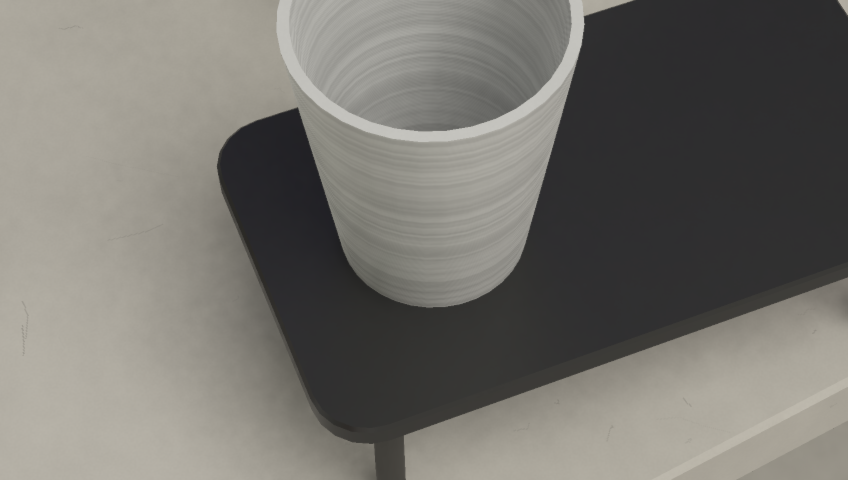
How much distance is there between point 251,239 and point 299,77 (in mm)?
94

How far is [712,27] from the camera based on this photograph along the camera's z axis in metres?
0.599

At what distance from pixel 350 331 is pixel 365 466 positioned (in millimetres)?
61

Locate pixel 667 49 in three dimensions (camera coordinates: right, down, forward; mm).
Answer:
(72, -56, 595)

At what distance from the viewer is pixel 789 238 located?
558 mm

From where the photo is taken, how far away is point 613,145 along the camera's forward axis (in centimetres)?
57.6

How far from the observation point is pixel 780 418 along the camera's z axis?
0.596 meters

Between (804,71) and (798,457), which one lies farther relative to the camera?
(798,457)

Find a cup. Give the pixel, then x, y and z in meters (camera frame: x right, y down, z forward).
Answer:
(431,77), at (0.002, -0.044, 0.547)

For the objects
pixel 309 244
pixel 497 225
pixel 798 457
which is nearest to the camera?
pixel 497 225

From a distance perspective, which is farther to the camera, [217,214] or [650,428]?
[217,214]

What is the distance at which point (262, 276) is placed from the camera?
1.815 ft

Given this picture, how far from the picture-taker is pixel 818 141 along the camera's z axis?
0.576 metres

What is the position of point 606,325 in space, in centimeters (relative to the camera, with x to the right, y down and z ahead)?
(4.9, 2.3, 54.3)

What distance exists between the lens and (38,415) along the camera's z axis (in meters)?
0.598

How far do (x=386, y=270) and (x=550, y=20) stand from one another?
0.266 feet

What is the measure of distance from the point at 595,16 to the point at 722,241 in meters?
0.087

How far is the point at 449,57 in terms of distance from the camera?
0.541 meters
